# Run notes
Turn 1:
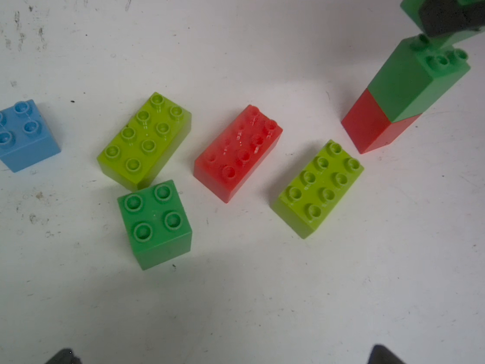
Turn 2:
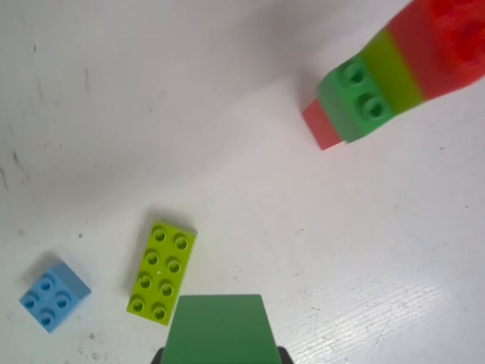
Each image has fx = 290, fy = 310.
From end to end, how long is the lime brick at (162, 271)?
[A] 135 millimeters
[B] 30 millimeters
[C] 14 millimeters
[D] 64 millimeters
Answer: D
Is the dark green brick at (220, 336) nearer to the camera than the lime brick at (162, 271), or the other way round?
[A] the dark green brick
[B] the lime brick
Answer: A
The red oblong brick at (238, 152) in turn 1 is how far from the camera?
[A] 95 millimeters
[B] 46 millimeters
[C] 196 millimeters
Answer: C
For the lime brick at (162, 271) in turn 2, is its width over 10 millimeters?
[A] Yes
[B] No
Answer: A
